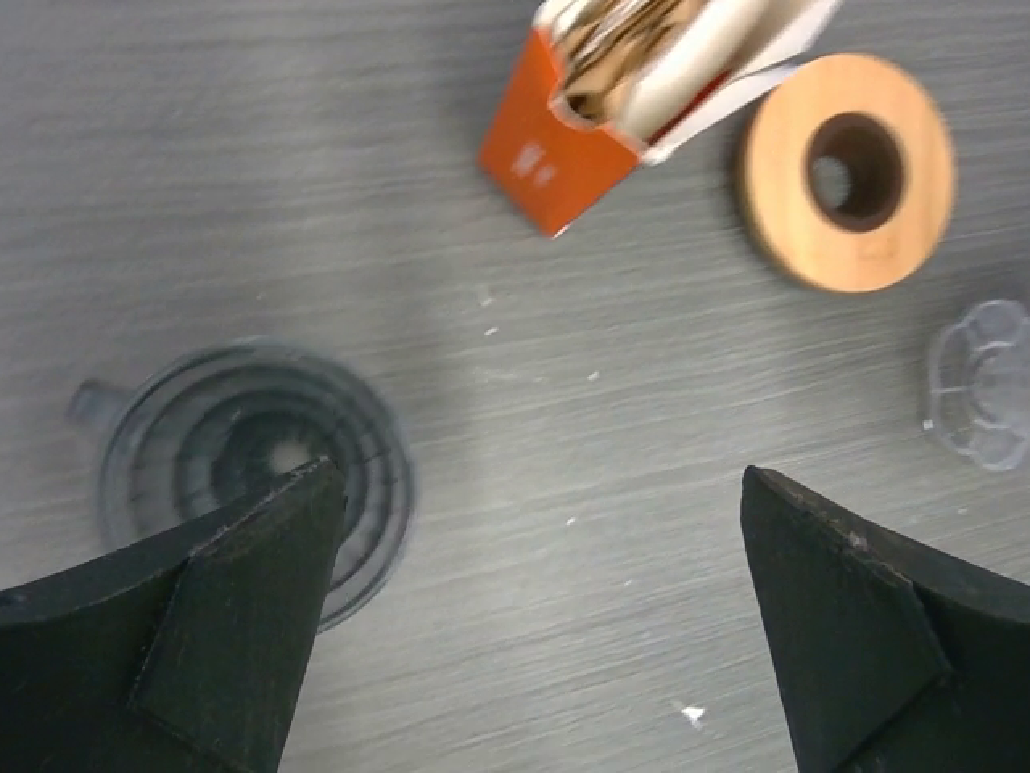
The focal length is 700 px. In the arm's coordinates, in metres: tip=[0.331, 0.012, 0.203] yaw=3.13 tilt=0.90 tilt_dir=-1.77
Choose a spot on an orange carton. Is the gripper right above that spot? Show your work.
Orange carton: pixel (559, 157)
Going straight down, the gripper lands at: (456, 429)
Offset right in the image ≈ 0.027 m
Offset up in the image ≈ 0.101 m
Image right, in the arm's axes = (cos(yaw), sin(yaw)) = (cos(3.13), sin(3.13)) = (-1.000, 0.012)
Image up, in the arm's axes = (-sin(yaw), cos(yaw)) = (-0.012, -1.000)
Move = offset right × image right + offset up × image up = 0.027 × (-1.000, 0.012) + 0.101 × (-0.012, -1.000) = (-0.028, -0.101) m
New position = tip + move = (0.331, 0.012) + (-0.028, -0.101) = (0.303, -0.089) m
Distance to move = √((-0.028)² + (-0.101)²) = 0.105 m
Lined up (within 0.02 m)? 0.105 ≥ 0.02, so no
